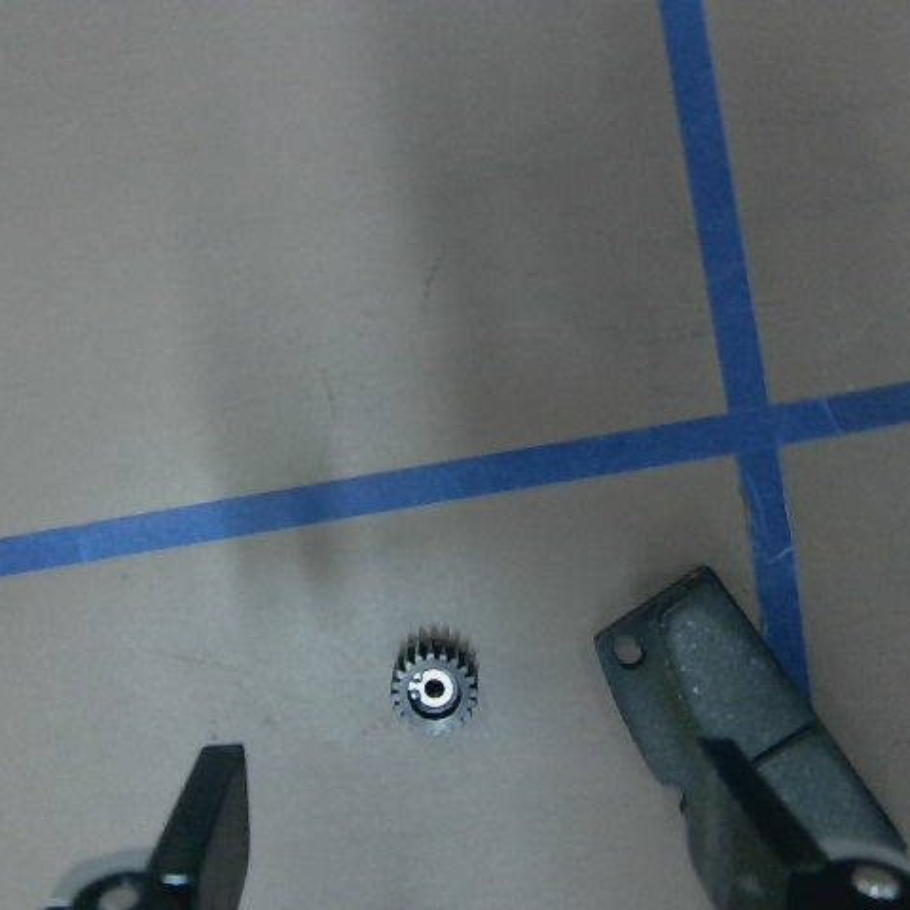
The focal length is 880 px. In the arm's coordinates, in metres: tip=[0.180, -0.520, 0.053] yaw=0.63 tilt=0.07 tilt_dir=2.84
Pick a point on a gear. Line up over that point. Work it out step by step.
Gear: at (435, 683)
Going straight down, the gripper lands at: (458, 678)
Offset right in the picture: about -0.005 m
Offset up in the picture: about -0.004 m
Picture right, in the arm's axes = (cos(yaw), sin(yaw)) = (cos(0.63), sin(0.63)) = (0.808, 0.589)
Picture up, in the arm's axes = (-sin(yaw), cos(yaw)) = (-0.589, 0.808)
Move = offset right * picture right + offset up * picture up = -0.005 * (0.808, 0.589) + (-0.004) * (-0.589, 0.808) = (-0.002, -0.006) m
Goal = tip + move = (0.180, -0.520) + (-0.002, -0.006) = (0.178, -0.526) m
Length of the move = sqrt((-0.002)^2 + (-0.006)^2) = 0.006 m
Lined up already (within 0.02 m)? 0.006 < 0.02, so yes
